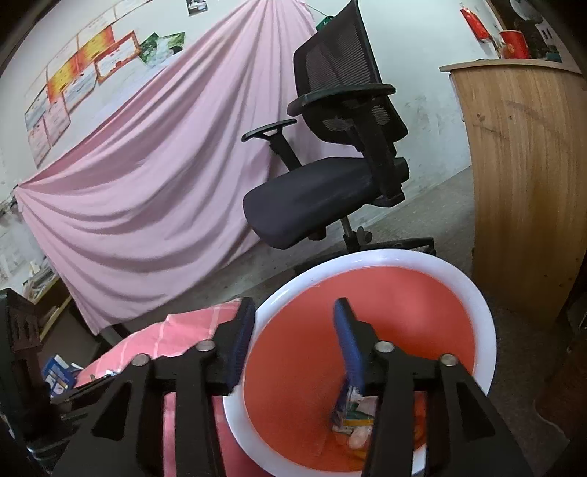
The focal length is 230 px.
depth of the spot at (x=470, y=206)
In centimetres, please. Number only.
97.3

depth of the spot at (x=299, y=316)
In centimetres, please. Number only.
29.4

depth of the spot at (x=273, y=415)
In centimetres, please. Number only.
18.5

